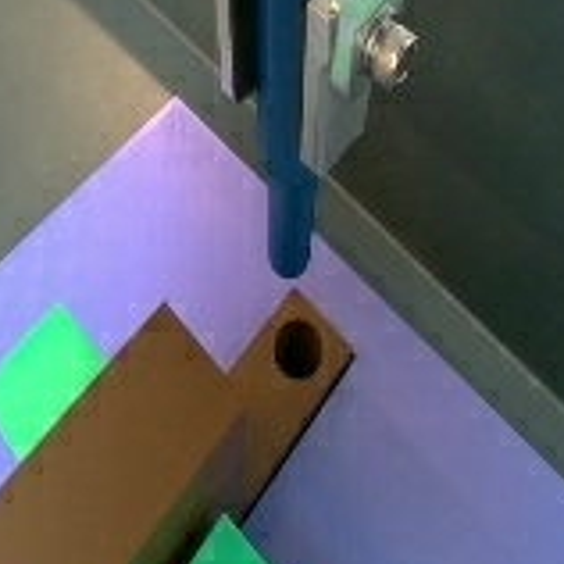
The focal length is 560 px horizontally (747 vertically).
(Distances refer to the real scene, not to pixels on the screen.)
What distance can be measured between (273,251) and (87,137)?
0.182 m

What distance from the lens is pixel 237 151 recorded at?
1.089ft

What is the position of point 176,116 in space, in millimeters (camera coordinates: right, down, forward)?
(-52, -61, 269)

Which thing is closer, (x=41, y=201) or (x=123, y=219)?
(x=123, y=219)

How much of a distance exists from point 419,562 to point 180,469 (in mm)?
108

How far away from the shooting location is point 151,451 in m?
0.128

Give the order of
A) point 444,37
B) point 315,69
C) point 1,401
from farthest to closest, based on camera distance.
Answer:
point 444,37, point 1,401, point 315,69

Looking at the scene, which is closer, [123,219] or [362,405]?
[362,405]

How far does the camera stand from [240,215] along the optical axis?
0.817ft

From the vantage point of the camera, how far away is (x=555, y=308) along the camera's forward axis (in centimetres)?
26.9

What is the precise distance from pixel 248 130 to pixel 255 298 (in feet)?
0.423

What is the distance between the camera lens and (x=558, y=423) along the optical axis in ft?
0.916

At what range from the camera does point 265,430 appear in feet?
0.670

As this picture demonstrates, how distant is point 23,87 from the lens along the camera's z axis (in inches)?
13.38

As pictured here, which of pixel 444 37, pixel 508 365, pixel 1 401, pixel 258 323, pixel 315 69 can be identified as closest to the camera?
pixel 315 69

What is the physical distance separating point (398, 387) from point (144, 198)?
0.126 m

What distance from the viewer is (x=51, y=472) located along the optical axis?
12.4cm

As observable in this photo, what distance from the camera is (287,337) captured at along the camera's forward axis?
0.740 feet

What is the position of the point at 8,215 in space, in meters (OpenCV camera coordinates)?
(-0.153, -0.027, 0.303)

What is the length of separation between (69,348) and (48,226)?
94 mm

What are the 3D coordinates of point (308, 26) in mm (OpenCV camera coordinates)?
(6, -40, 115)

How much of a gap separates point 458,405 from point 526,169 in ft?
0.301

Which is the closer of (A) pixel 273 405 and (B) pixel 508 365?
(A) pixel 273 405
